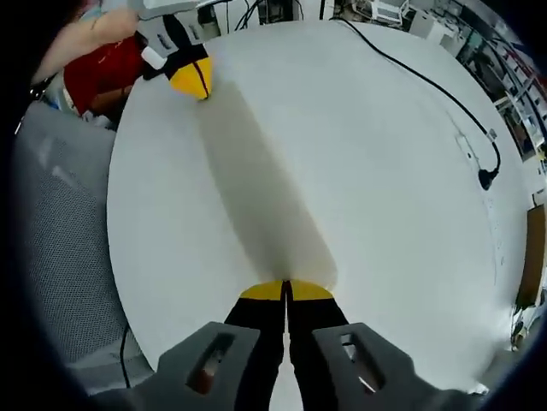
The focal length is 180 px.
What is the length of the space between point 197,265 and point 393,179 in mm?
224

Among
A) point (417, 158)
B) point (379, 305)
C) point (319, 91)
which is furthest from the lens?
point (319, 91)

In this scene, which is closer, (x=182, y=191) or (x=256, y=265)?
(x=256, y=265)

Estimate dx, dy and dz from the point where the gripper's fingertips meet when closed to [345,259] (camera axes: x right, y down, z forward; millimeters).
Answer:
(47, -2, 26)

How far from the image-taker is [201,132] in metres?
0.200

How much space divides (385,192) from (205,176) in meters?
0.193

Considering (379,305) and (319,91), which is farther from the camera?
(319,91)

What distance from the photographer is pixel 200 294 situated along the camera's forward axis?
15.0cm

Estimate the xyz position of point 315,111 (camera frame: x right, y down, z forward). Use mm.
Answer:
(41, -108, 198)

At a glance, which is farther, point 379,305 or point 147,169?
point 147,169

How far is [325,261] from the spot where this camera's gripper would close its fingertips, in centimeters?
3.8

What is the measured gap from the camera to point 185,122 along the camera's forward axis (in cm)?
20.8

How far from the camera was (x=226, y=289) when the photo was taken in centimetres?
15.1

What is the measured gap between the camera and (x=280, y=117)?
198mm

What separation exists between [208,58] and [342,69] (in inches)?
7.97

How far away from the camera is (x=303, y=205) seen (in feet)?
0.553

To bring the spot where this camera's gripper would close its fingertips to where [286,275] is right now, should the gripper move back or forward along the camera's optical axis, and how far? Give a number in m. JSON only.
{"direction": "forward", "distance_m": 0.025}

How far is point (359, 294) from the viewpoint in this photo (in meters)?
0.143

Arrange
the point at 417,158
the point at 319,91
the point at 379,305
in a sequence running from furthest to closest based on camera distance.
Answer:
1. the point at 319,91
2. the point at 417,158
3. the point at 379,305

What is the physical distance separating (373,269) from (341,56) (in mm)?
339

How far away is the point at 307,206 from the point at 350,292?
0.093 metres

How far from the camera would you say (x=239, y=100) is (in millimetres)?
210

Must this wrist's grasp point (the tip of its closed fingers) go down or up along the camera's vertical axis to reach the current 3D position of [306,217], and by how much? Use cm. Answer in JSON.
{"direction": "up", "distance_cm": 4.0}

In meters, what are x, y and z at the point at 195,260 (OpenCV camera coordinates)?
(-0.087, 0.060, 0.160)

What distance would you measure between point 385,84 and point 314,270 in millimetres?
293

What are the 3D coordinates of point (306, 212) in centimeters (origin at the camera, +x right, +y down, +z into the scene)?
(2.2, 1.1, 16.7)

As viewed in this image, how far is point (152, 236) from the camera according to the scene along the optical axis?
6.63 inches
